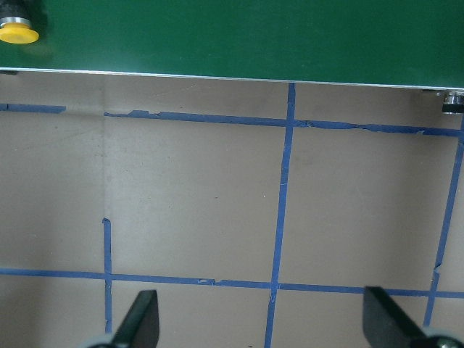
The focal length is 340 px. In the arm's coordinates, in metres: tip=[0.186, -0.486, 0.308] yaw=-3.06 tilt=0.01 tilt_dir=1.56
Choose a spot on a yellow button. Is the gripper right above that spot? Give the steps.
Yellow button: pixel (13, 32)
Going straight down, the gripper lands at: (243, 187)
Offset right in the picture: about -0.235 m
Offset up in the picture: about 0.183 m
Picture right, in the arm's axes = (cos(yaw), sin(yaw)) = (cos(-3.06), sin(-3.06)) = (-0.997, -0.082)
Picture up, in the arm's axes = (-sin(yaw), cos(yaw)) = (0.082, -0.997)
Move = offset right * picture right + offset up * picture up = -0.235 * (-0.997, -0.082) + 0.183 * (0.082, -0.997) = (0.249, -0.163) m
Target = tip + move = (0.186, -0.486) + (0.249, -0.163) = (0.435, -0.649) m
Length of the move = sqrt(0.249^2 + (-0.163)^2) = 0.298 m
Lined up (within 0.02 m)? 0.298 >= 0.02, so no
